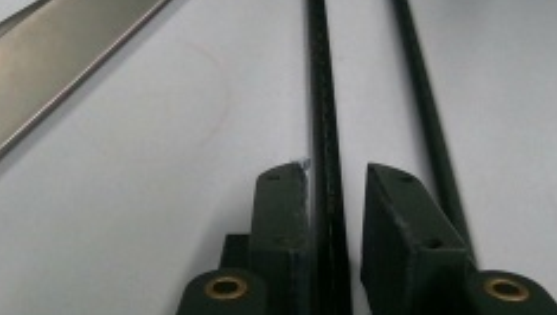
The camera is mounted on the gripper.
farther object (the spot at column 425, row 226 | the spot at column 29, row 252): spot at column 29, row 252
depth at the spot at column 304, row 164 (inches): 4.7
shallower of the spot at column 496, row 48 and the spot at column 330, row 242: spot at column 330, row 242
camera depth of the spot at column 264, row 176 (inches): 3.7
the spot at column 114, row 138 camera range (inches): 4.8
